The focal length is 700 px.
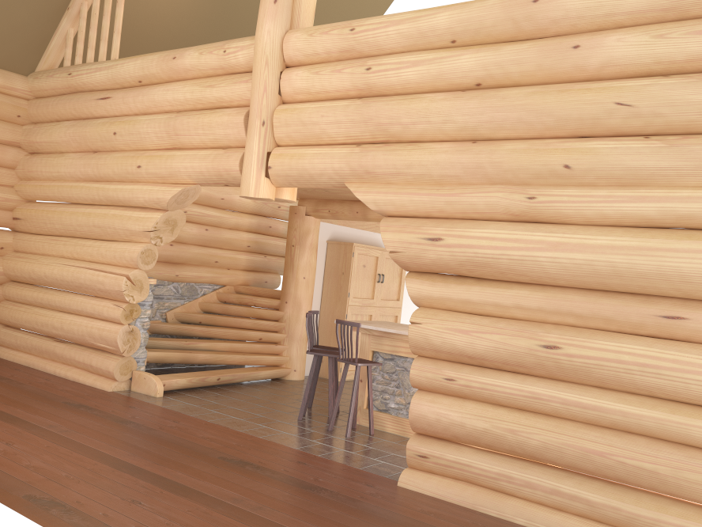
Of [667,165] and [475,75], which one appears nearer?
[667,165]

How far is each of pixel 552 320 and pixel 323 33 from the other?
3.84m

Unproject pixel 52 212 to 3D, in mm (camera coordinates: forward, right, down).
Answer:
(10258, -4403, -752)

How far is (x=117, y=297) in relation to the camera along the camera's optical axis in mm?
9188

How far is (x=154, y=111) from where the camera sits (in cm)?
920

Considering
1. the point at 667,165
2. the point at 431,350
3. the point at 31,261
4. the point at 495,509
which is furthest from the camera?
the point at 31,261

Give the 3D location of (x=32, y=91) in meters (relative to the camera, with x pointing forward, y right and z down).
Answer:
(10.91, -4.98, -2.69)

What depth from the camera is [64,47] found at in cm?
1079

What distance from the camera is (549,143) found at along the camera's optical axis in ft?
19.4

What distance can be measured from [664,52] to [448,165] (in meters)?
1.93

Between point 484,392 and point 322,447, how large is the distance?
7.16ft

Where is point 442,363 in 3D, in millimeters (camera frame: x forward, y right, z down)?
(6356, 826, 906)

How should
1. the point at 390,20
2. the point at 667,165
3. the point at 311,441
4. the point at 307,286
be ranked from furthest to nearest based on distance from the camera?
the point at 307,286, the point at 311,441, the point at 390,20, the point at 667,165

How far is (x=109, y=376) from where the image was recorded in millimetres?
9138

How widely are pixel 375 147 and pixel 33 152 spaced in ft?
21.4

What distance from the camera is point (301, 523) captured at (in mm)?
5122

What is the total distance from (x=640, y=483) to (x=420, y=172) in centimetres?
321

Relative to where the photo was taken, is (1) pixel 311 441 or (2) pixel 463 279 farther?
(1) pixel 311 441

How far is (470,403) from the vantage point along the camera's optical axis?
6.14 m

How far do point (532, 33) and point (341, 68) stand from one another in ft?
6.60

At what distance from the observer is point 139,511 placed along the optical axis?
498cm

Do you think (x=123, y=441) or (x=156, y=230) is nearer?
(x=123, y=441)

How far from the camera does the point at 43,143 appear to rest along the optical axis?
1050 centimetres
